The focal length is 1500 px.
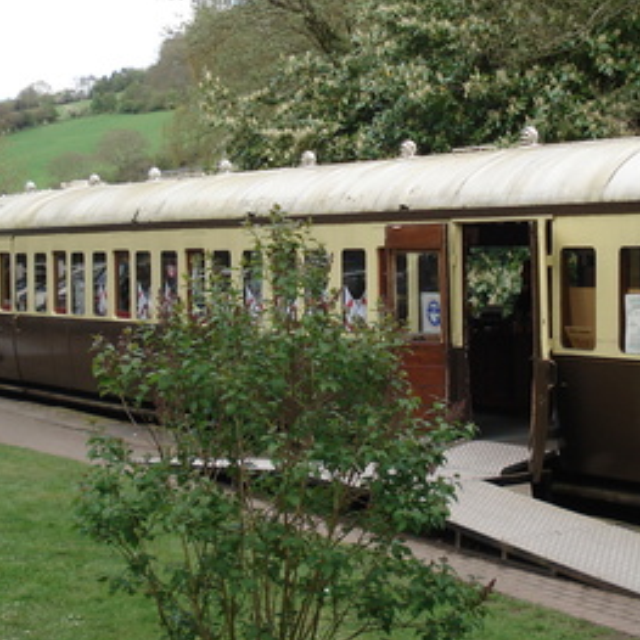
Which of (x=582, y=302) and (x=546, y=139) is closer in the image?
(x=582, y=302)

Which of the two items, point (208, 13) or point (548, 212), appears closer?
point (548, 212)

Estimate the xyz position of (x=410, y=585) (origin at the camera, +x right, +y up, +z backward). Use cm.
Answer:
(42, -123, -695)

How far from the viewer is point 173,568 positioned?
7.12 metres

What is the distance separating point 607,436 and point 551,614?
363cm

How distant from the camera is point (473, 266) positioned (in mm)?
20091

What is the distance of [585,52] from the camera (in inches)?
858

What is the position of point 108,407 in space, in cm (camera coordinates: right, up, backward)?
(-297, -123, -2121)

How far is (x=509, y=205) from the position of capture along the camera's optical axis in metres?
14.7

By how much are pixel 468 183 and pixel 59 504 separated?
17.6 ft

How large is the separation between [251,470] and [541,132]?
15.2m

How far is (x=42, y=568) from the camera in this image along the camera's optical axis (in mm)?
10720

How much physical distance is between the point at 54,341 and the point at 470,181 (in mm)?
9964

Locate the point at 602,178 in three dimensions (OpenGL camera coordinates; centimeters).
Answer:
(262, 131, -1384)

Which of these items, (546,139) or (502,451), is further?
(546,139)

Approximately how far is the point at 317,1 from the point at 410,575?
26.0 metres

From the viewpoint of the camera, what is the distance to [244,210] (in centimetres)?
1873

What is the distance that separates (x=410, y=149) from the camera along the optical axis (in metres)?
17.8

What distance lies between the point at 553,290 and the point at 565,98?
782 cm

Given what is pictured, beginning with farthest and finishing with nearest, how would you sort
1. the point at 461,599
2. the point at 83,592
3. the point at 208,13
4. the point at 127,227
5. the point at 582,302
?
1. the point at 208,13
2. the point at 127,227
3. the point at 582,302
4. the point at 83,592
5. the point at 461,599

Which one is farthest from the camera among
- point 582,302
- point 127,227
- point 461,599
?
point 127,227

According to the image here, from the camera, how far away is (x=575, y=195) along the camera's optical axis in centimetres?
1400

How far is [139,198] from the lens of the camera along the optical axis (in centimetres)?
2191
